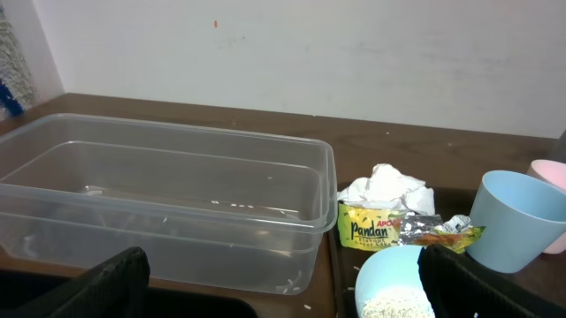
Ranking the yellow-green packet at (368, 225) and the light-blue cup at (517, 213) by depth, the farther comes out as the yellow-green packet.
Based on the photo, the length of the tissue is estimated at 10.4 centimeters.
